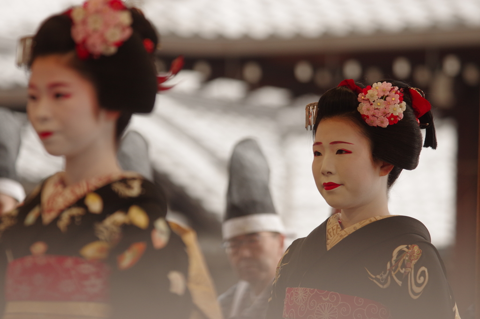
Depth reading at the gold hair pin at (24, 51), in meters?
1.48 meters
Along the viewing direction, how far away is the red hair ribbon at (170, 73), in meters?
1.55 meters
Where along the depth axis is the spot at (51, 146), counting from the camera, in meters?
1.41 meters
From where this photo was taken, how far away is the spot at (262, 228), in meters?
2.00 meters
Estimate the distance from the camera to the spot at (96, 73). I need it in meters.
1.42 meters
